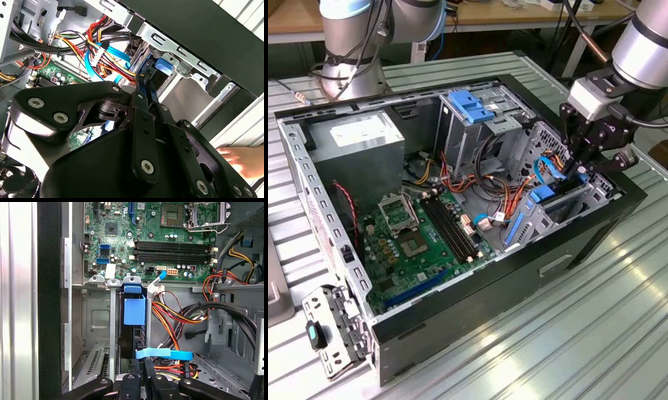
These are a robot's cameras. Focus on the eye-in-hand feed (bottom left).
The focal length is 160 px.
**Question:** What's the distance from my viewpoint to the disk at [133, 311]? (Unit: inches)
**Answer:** 6.3 in.

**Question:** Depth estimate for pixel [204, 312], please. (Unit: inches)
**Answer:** 11.8 in.

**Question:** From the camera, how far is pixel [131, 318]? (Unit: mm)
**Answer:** 161 mm.

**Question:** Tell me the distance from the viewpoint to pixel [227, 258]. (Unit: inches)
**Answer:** 12.6 in.

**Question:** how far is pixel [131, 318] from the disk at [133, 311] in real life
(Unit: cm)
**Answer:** 0.8 cm.

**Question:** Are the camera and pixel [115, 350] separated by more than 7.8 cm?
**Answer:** Yes.

